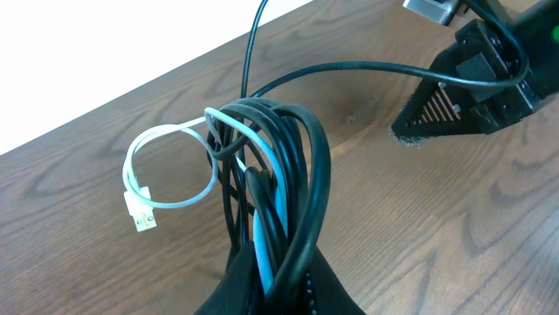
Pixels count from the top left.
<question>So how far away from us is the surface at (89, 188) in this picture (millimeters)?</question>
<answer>About 418 mm</answer>
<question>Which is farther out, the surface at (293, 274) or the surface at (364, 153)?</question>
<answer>The surface at (364, 153)</answer>
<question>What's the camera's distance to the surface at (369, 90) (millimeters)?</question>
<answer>About 524 mm</answer>
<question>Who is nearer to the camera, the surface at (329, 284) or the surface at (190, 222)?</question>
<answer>The surface at (329, 284)</answer>
